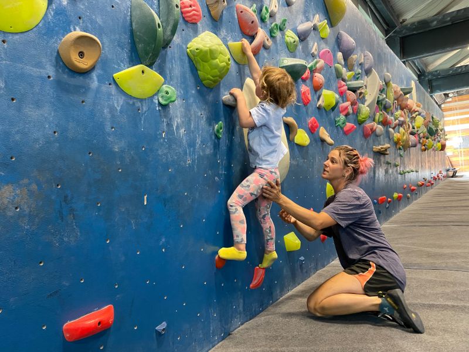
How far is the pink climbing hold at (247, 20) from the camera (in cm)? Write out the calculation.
Edge pixels: (242, 4), (250, 36)
Actual size ≈ 15.0 cm
Apparent size = √((250 - 242)² + (36 - 4)²) = 33 px
Focal length ≈ 370 px
Distance = focal length · actual size / apparent size = 370 · 15.0 / 33 = 168.2 cm
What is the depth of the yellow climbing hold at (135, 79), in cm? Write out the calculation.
Edge pixels: (113, 78), (164, 79)
Actual size ≈ 15.8 cm
Apparent size = √((164 - 113)² + (79 - 78)²) = 51 px
Distance = focal length · actual size / apparent size = 370 · 15.8 / 51 = 114.6 cm
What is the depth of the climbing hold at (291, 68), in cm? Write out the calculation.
Edge pixels: (280, 58), (301, 78)
Actual size ≈ 15.2 cm
Apparent size = √((301 - 280)² + (78 - 58)²) = 29 px
Distance = focal length · actual size / apparent size = 370 · 15.2 / 29 = 193.9 cm
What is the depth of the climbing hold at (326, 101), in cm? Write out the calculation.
Edge pixels: (332, 90), (325, 110)
Actual size ≈ 14.8 cm
Apparent size = √((332 - 325)² + (110 - 90)²) = 21 px
Distance = focal length · actual size / apparent size = 370 · 14.8 / 21 = 260.8 cm
